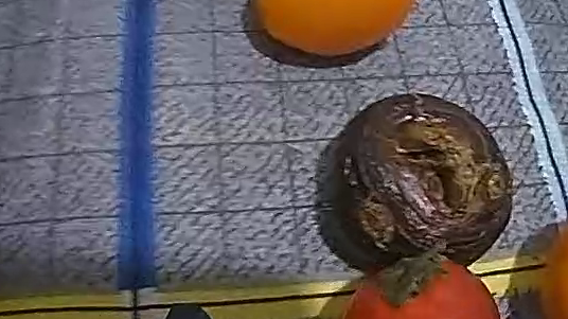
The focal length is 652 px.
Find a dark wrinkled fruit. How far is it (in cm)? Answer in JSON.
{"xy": [421, 178], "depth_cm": 12.8}
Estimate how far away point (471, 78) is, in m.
0.17
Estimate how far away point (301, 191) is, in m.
0.15
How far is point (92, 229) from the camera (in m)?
0.14
